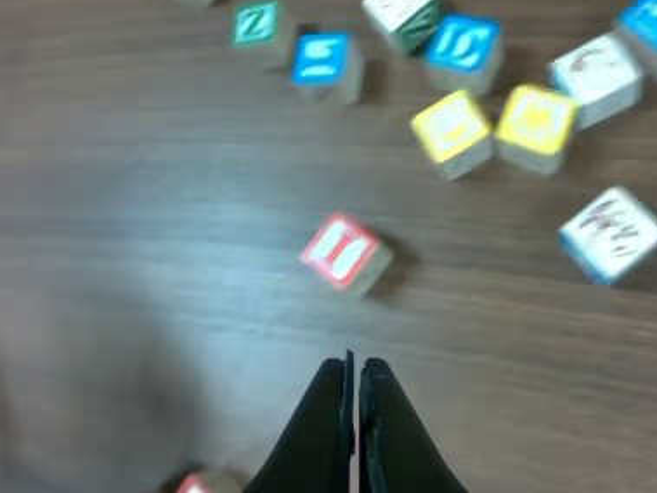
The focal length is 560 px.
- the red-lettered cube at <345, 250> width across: 3.9 centimetres
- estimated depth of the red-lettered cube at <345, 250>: 27.8 centimetres
